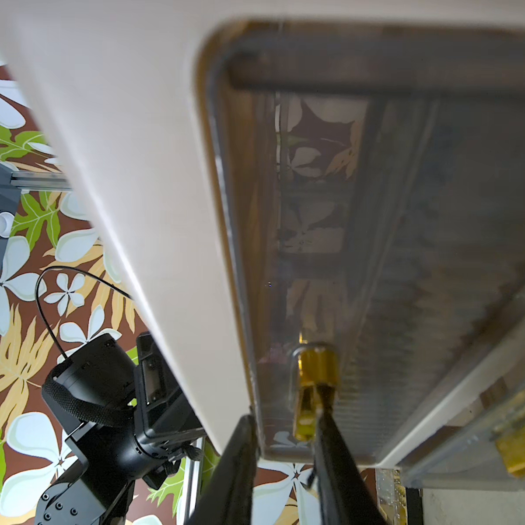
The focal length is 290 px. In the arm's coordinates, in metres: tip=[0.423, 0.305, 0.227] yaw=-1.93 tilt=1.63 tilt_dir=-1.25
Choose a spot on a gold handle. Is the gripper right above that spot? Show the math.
Gold handle: at (312, 386)
Spot straight below the gripper: (297, 431)
Offset right in the picture ≈ 0.012 m
Offset up in the picture ≈ -0.015 m (as if seen from straight overhead; perspective puts the point's pixel above the landing spot)
Picture right, in the arm's axes = (cos(yaw), sin(yaw)) = (cos(-1.93), sin(-1.93)) = (-0.352, -0.936)
Picture up, in the arm's axes = (-sin(yaw), cos(yaw)) = (0.936, -0.352)
Move = offset right * picture right + offset up * picture up = 0.012 * (-0.352, -0.936) + (-0.015) * (0.936, -0.352) = (-0.018, -0.006) m
Target = tip + move = (0.423, 0.305) + (-0.018, -0.006) = (0.405, 0.299) m
Length of the move = sqrt((-0.018)^2 + (-0.006)^2) = 0.019 m
Lined up (within 0.02 m)? 0.019 < 0.02, so yes
